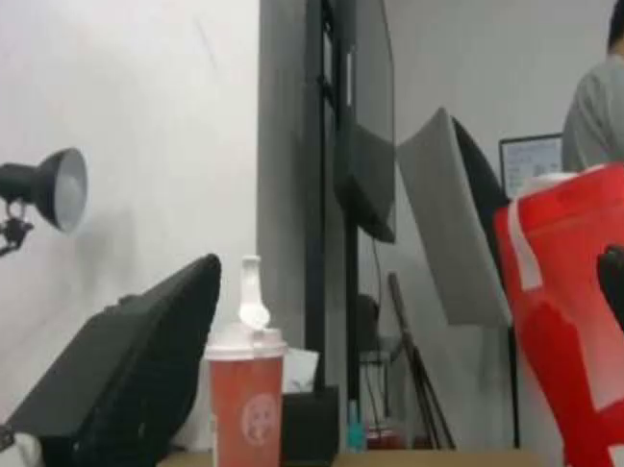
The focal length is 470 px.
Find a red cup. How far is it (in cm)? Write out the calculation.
Position in the image: (245, 386)
Opposite edges: (213, 454), (279, 454)
Apparent size = 279 - 213 = 66 px
True size ≈ 6.5 cm
Distance = focal length × true size / apparent size = 470 × 6.5 / 66 = 46.3 cm
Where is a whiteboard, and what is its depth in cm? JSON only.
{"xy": [531, 156], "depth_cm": 278.2}
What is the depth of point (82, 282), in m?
1.038
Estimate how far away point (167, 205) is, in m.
1.031
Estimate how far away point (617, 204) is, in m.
0.363
